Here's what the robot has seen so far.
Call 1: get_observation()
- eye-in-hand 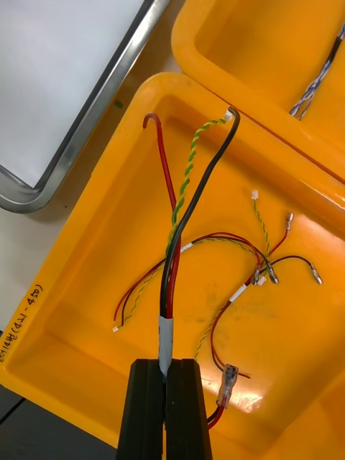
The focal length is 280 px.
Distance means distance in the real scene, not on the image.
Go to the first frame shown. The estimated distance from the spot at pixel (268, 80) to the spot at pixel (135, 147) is 137 mm.
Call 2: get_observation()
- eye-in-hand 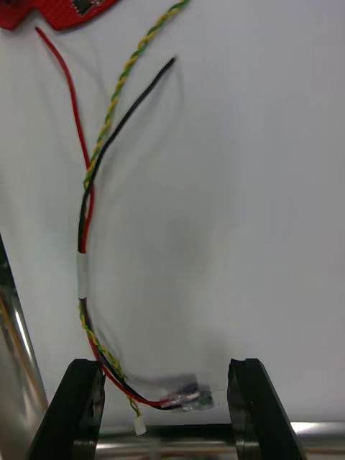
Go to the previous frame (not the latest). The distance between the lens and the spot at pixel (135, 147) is 210 mm.
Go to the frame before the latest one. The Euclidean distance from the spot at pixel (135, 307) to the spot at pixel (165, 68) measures 235 mm.
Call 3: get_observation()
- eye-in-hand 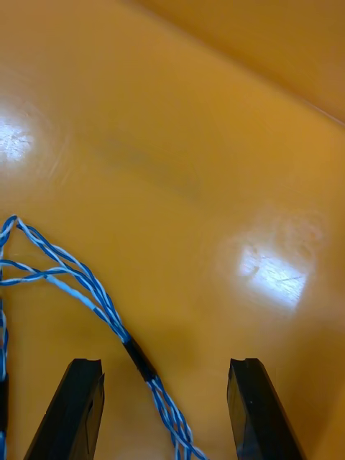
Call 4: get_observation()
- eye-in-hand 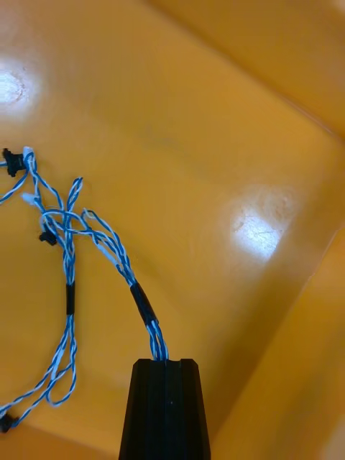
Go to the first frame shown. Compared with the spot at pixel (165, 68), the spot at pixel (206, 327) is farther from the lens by 55 mm.
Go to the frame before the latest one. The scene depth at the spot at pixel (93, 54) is 122 mm.
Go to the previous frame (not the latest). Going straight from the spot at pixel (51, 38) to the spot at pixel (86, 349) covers 132 mm.
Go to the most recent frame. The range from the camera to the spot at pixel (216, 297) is 192 mm.
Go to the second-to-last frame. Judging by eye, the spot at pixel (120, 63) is 124 mm from the camera.
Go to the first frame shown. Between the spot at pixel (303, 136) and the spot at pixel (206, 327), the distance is 209 mm.
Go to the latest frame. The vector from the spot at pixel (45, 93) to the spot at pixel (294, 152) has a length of 159 mm.
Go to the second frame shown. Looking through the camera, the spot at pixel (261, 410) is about 78 mm away.
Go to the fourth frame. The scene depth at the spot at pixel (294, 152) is 189 mm.
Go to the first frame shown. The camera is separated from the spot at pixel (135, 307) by 305 mm.
